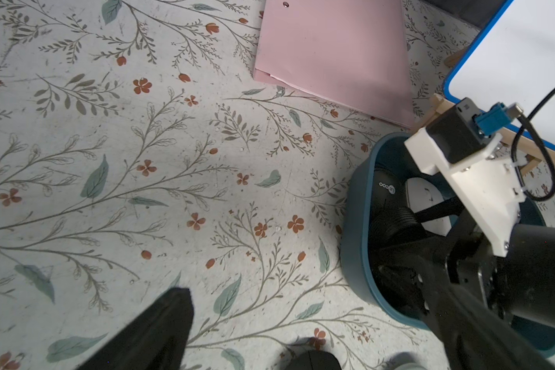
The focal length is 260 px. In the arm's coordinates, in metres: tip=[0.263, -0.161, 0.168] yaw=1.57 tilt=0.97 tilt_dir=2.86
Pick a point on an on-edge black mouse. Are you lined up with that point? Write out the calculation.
On-edge black mouse: at (315, 367)
Spot straight below the gripper: (243, 291)
Error right in the picture ≈ 0.060 m
Error up in the picture ≈ -0.052 m
Picture right, in the arm's axes = (cos(yaw), sin(yaw)) = (cos(1.57), sin(1.57)) = (0.001, 1.000)
Picture up, in the arm's axes = (-sin(yaw), cos(yaw)) = (-1.000, 0.001)
Move = error right × picture right + error up × picture up = 0.060 × (0.001, 1.000) + (-0.052) × (-1.000, 0.001) = (0.052, 0.060) m
Goal = tip + move = (0.263, -0.161) + (0.052, 0.060) = (0.315, -0.101) m
Distance to move = √(0.052² + 0.060²) = 0.079 m
Lined up (within 0.02 m)? 0.079 ≥ 0.02, so no
